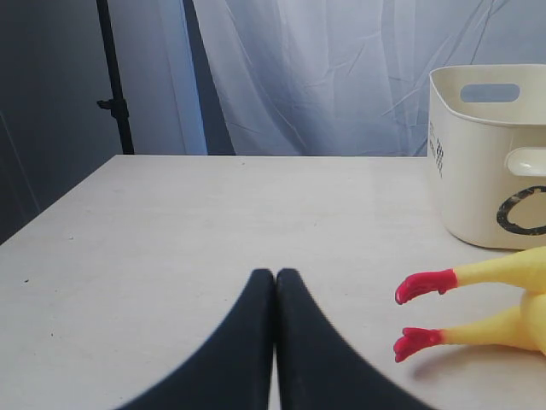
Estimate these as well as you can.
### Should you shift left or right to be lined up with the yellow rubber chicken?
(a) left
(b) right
b

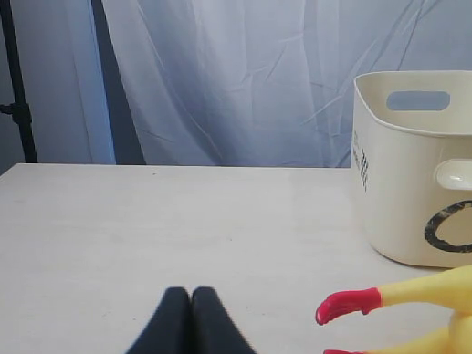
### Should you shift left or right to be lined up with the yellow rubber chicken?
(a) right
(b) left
a

